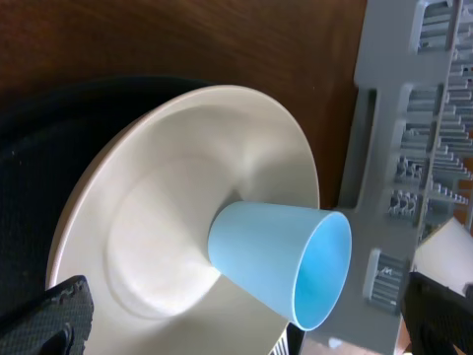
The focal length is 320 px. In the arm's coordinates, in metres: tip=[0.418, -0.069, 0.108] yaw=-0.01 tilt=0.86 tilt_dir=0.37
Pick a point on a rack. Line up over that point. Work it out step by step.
Rack: at (424, 78)
Going straight down, the gripper lands at: (97, 216)
Offset right in the picture ≈ 0.317 m
Offset up in the picture ≈ 0.097 m
Picture right, in the arm's axes = (cos(yaw), sin(yaw)) = (cos(-0.01), sin(-0.01)) = (1.000, -0.010)
Picture up, in the arm's axes = (-sin(yaw), cos(yaw)) = (0.010, 1.000)
Move = offset right × picture right + offset up × picture up = 0.317 × (1.000, -0.010) + 0.097 × (0.010, 1.000) = (0.318, 0.094) m
New position = tip + move = (0.418, -0.069) + (0.318, 0.094) = (0.736, 0.025) m
Length of the move = √(0.318² + 0.094²) = 0.332 m
Lined up before the move (within 0.02 m)? 0.332 ≥ 0.02, so no
